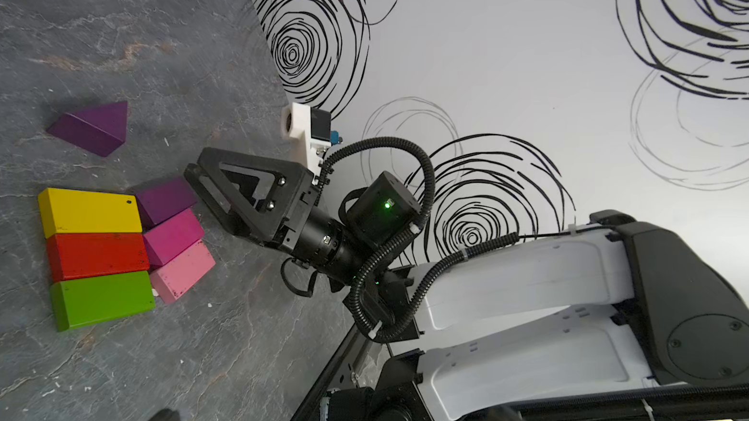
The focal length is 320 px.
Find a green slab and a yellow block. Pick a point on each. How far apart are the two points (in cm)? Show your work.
Green slab: pixel (89, 300), depth ~ 21.7 cm
Yellow block: pixel (73, 210), depth ~ 22.5 cm
Offset across the image ~ 6.0 cm
Depth offset = 22.5 - 21.7 = 0.8 cm
Total distance = sqrt(offset across the image**2 + depth offset**2) = sqrt(6.0**2 + 0.8**2) = 6.1 cm
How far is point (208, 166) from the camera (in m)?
0.248
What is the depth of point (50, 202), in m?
0.214
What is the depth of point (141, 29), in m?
0.351
